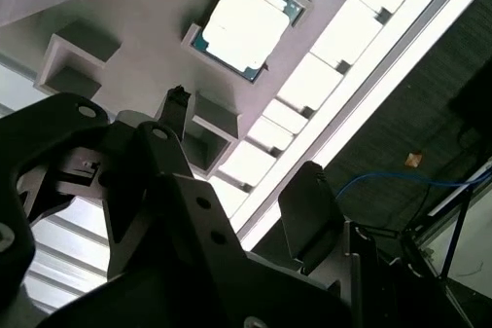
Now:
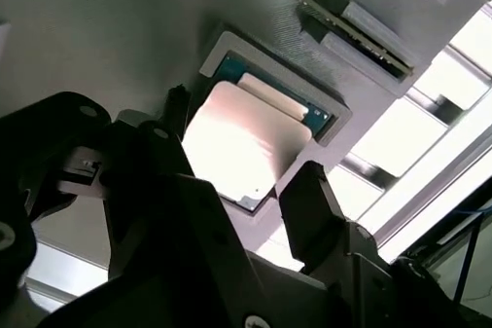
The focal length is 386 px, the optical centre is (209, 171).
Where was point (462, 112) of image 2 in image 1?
[390, 15]
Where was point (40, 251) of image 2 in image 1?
hidden
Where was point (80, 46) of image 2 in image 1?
out of view
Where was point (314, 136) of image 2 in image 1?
[291, 23]
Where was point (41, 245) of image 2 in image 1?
hidden
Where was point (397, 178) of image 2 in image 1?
[351, 65]
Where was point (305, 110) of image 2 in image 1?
[285, 4]
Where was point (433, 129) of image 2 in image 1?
[372, 27]
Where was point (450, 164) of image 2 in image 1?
[387, 55]
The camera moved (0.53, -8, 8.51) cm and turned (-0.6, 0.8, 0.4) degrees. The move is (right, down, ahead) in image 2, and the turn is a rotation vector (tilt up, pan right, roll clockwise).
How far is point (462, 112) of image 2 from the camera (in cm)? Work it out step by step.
Same point in image 1: (390, 15)
Lens distortion: small
With the camera's turn undone = (390, 15) rotated by (0.6, -0.8, -0.4) degrees = (383, 10)
Shift in y = 10 - 112 = -102 px
Pixels from centre = 10 - 171 = -161 px
Depth = (focal length * move down - pixels from centre * move ahead) / shift = (386 * (-8) - (-161) * 8.51) / (-102) = (-3088 - (-1370.11)) / (-102) = -1717.89 / (-102) = 16.8 cm
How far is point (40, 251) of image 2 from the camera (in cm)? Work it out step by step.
Same point in image 1: hidden, so can't triangulate
Depth ≈ 20.8 cm
